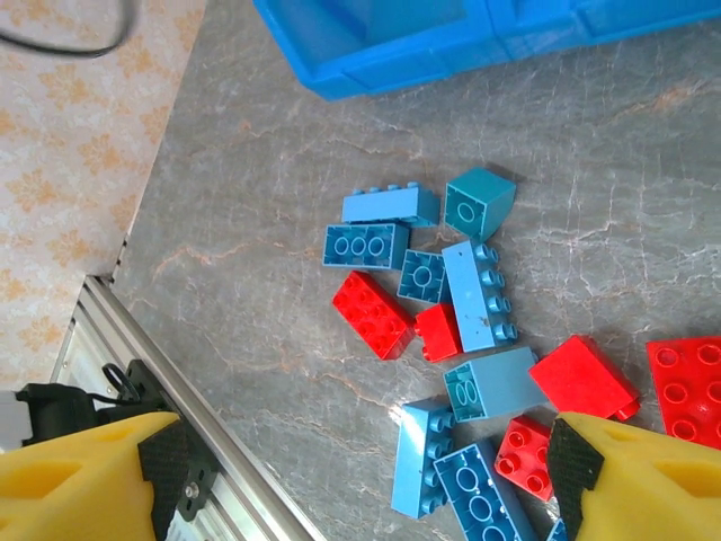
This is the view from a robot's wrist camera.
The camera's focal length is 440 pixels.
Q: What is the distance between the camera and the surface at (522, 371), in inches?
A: Approx. 9.7in
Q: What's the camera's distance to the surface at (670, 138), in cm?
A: Approx. 23.3cm
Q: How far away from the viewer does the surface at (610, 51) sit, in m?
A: Approx. 0.256m
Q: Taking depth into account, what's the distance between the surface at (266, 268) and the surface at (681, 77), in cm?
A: Approx. 33.5cm
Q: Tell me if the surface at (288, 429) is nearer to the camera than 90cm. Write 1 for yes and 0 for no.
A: 1
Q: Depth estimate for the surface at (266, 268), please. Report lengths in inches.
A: Approx. 16.3in
